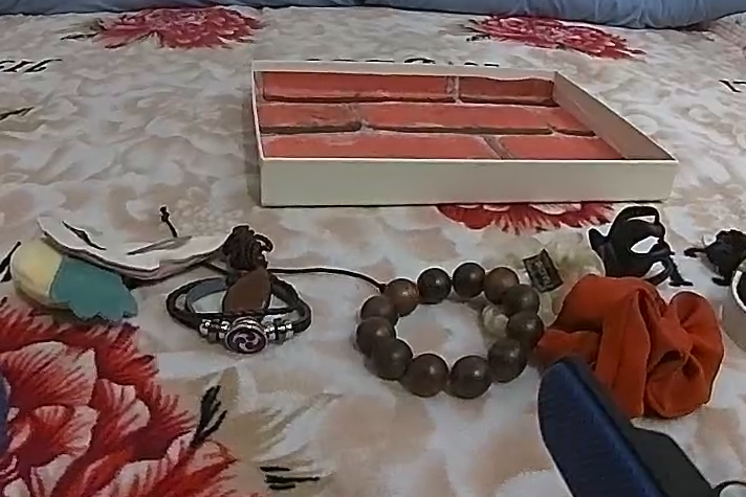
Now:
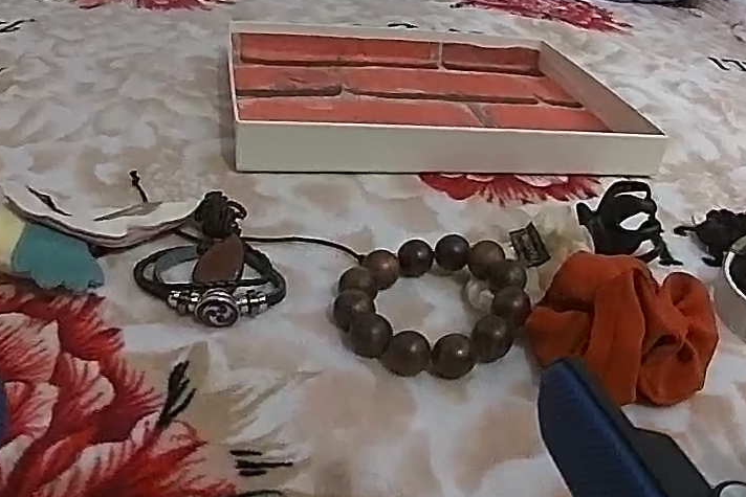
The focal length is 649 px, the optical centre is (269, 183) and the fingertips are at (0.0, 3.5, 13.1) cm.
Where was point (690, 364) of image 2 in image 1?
[696, 379]
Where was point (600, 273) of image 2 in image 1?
[609, 294]
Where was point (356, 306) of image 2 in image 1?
[378, 332]
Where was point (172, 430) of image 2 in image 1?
[205, 449]
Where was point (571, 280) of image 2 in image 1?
[580, 302]
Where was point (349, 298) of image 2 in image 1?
[371, 325]
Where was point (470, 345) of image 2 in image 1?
[486, 366]
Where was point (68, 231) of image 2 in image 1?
[103, 264]
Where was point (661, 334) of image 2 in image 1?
[666, 350]
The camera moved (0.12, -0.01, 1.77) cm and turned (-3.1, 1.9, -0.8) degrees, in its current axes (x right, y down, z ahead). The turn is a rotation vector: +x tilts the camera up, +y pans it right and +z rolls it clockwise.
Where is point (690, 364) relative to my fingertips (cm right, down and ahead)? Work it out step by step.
In image 1: (696, 379)
Lens distortion: too large to triangulate
Depth ≈ 21.8 cm
Right of the camera ≈ 17.4 cm
Down from the camera ≈ 7.5 cm
From the fingertips = (right, down, depth) - fingertips = (17.4, 7.5, 21.8) - (0.0, 3.5, 13.1) = (17.4, 4.0, 8.7) cm
Is that point where the fingertips would close? no
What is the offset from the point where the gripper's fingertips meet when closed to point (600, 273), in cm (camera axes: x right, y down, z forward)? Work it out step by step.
In image 1: (609, 294)
Lens distortion: too large to triangulate
Depth ≈ 24.6 cm
Right of the camera ≈ 14.0 cm
Down from the camera ≈ 3.8 cm
From the fingertips = (right, down, depth) - fingertips = (14.0, 3.8, 24.6) - (0.0, 3.5, 13.1) = (14.0, 0.3, 11.5) cm
Is that point where the fingertips would close? no
